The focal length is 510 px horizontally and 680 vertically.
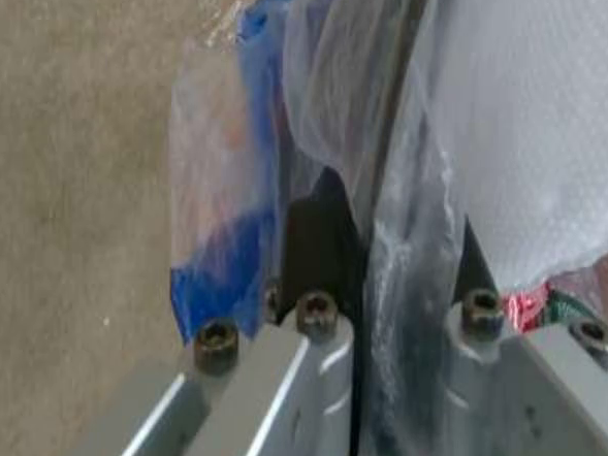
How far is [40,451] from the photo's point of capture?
45.5 centimetres

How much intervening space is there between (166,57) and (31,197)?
0.515ft

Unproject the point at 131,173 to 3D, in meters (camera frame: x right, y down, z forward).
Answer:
(-0.165, -0.039, 0.488)

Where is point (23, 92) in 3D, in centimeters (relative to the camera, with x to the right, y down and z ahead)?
(-25.4, -9.3, 46.0)

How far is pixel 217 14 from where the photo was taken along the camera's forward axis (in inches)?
20.35

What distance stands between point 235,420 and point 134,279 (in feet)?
1.441

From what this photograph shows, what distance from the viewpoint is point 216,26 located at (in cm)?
51.3

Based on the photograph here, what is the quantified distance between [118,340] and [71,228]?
0.291 ft

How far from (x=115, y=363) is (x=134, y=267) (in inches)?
2.68

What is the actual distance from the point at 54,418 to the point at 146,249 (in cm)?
13.5

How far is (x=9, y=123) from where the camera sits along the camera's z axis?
0.456m

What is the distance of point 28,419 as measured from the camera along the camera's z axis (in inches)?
17.82

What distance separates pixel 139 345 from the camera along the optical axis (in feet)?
1.596

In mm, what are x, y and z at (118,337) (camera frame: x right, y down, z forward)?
(-173, 76, 480)

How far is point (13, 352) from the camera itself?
45.1 centimetres

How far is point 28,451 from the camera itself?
0.452 m

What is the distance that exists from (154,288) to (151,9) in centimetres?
20.5

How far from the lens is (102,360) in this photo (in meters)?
0.475
